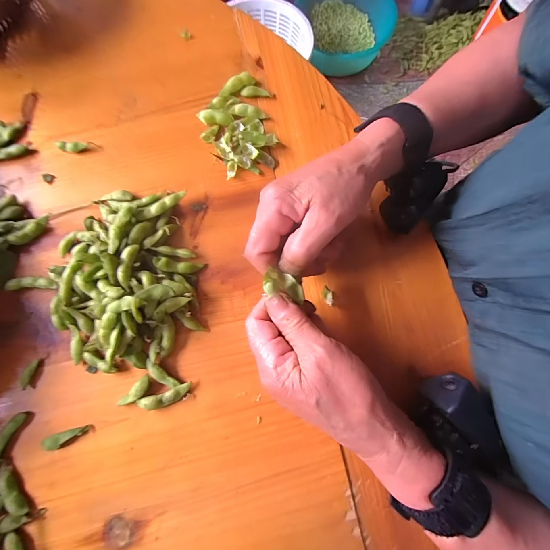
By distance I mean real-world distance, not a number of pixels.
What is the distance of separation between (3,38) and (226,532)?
0.584 meters

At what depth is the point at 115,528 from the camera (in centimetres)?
22.7

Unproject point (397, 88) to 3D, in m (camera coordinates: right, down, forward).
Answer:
(0.533, -0.808, 1.208)

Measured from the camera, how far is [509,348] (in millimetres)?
196

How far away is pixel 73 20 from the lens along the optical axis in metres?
0.344

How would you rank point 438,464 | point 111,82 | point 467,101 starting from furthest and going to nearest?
1. point 111,82
2. point 467,101
3. point 438,464

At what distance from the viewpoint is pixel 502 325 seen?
7.92 inches

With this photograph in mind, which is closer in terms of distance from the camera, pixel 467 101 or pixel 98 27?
pixel 467 101

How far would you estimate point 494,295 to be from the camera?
0.678 feet

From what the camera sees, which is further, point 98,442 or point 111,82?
point 111,82

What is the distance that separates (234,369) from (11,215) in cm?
26.8

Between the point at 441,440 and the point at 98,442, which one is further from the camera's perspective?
the point at 98,442

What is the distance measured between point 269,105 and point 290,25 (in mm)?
1059

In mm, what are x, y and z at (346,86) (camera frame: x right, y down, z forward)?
(307, -804, 1188)

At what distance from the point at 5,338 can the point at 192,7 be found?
420 millimetres

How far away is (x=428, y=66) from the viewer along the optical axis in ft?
4.005

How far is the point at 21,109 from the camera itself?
318 millimetres

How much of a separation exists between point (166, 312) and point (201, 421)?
0.099 metres

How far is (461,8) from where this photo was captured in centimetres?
133.1

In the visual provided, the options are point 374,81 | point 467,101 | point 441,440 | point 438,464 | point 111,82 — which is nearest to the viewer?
point 438,464

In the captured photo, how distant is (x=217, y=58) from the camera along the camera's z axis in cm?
32.2

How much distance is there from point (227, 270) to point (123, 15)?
13.27 inches

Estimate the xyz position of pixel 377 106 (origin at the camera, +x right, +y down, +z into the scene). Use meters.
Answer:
(0.442, -0.726, 1.197)
